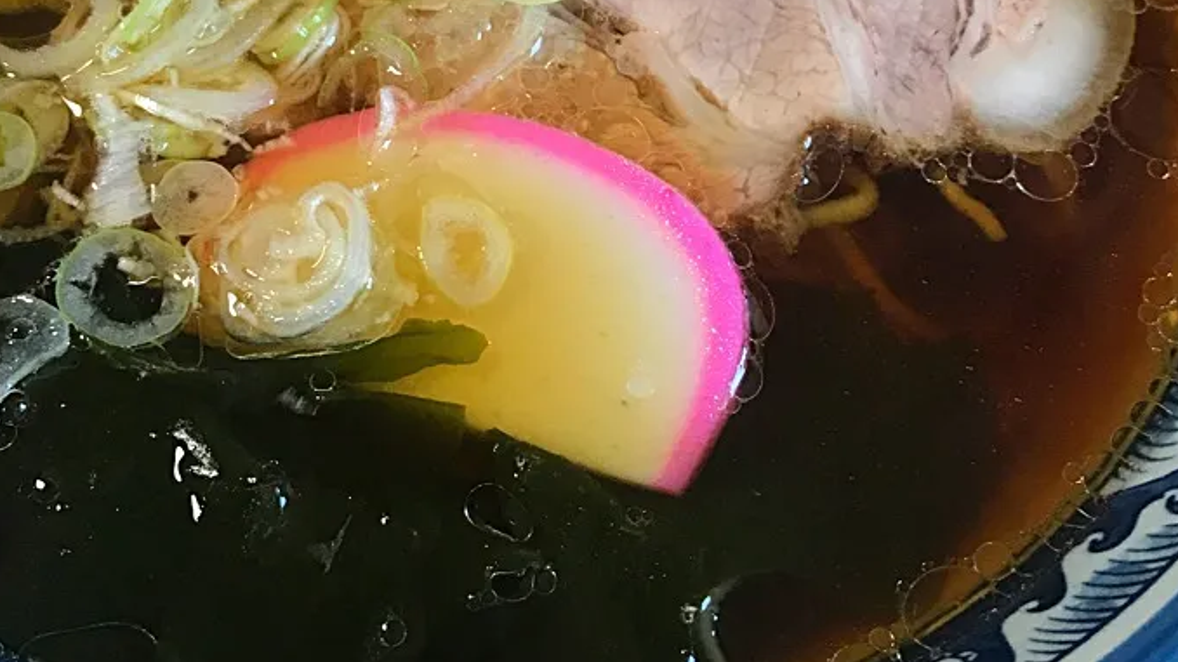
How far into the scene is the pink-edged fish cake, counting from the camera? 21.1 cm
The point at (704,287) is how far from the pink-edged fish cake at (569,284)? 1.5 cm
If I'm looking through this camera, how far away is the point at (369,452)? 20.7 cm
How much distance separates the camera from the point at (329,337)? 21.1 cm
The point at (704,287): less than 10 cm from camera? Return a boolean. false
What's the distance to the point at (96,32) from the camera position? 22.3 cm
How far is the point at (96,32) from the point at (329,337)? 4.3 cm
